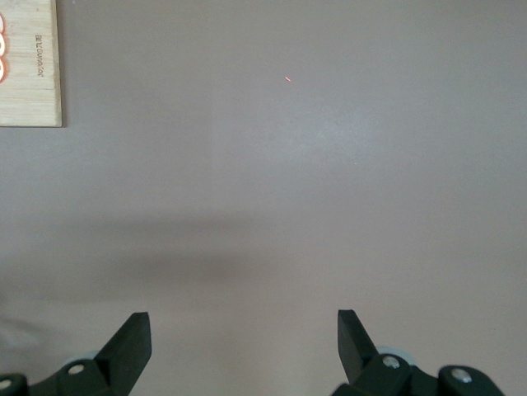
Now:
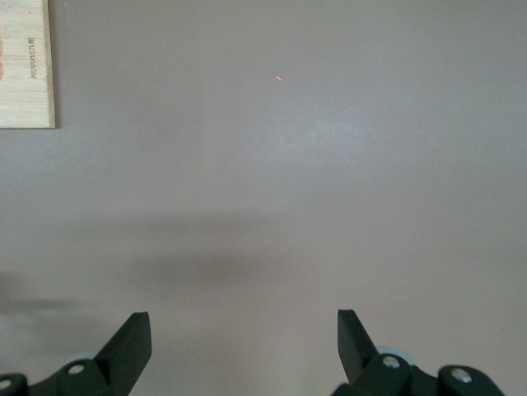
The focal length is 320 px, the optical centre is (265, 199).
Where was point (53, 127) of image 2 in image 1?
[59, 125]
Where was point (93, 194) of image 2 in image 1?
[99, 193]
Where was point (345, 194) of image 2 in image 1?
[353, 195]
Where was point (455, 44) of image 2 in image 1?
[463, 48]
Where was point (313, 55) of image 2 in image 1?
[322, 57]
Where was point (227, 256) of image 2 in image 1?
[234, 256]
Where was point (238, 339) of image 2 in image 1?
[244, 340]
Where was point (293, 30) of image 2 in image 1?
[303, 32]
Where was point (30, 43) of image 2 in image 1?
[38, 40]
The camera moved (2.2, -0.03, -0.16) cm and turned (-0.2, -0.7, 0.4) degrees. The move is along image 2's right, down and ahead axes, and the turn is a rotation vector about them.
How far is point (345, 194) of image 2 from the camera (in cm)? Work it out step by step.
Same point in image 1: (353, 195)
Lens distortion: small
With the camera's turn undone = (353, 195) rotated by (0.2, 0.7, -0.4) degrees = (357, 193)
Disparity in x = 357 - 345 = 12 px
Pixels from centre = 357 - 265 = 92 px
Depth = (focal length * move right - pixels from centre * move ahead) / disparity = (320 * 2.2 - 92 * (-0.16)) / 12 = (704 - (-14.72)) / 12 = 718.72 / 12 = 59.9 cm
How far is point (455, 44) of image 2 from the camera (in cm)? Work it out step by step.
Same point in image 1: (463, 48)
Lens distortion: small
With the camera's turn undone = (463, 48) rotated by (0.2, 0.7, -0.4) degrees = (468, 44)
Disparity in x = 468 - 455 = 13 px
Pixels from centre = 468 - 265 = 203 px
Depth = (focal length * move right - pixels from centre * move ahead) / disparity = (320 * 2.2 - 203 * (-0.16)) / 13 = (704 - (-32.48)) / 13 = 736.48 / 13 = 56.7 cm
